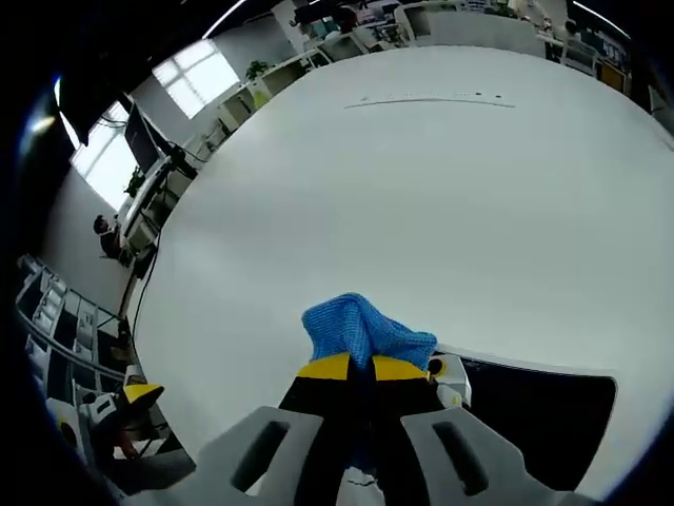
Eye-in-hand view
What is the direct line distance between the surface at 273,326 and the blue cleaning cloth near 360,327? -> 97 mm
What is the direct line distance between the surface at 464,230 and the surface at 343,108? -> 338 mm
What is the direct line distance between the surface at 432,239 and the surface at 401,166? -> 98 mm
What is the direct line distance between the surface at 367,72 and the surface at 396,104? -> 314 mm
Looking at this photo, what's the depth of the surface at 343,108? -> 349 mm
What's the z-distance of the blue cleaning cloth near 360,327 from the camera? -> 114 mm
